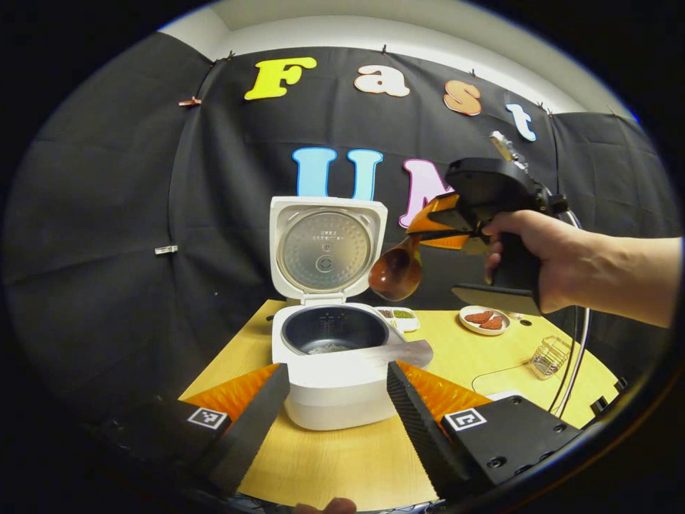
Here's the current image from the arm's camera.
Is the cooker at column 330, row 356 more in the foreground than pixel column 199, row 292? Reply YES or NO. YES.
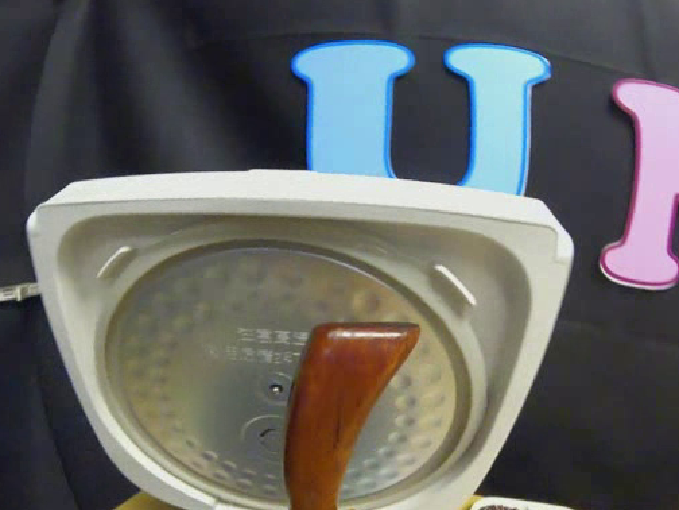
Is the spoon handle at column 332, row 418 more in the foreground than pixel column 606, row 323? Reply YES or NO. YES.
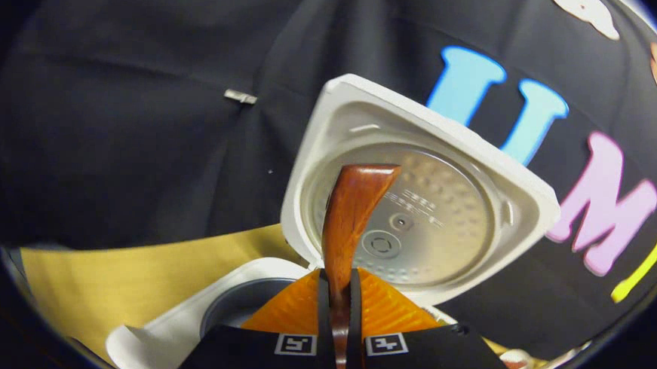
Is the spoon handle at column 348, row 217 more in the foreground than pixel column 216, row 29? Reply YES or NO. YES.
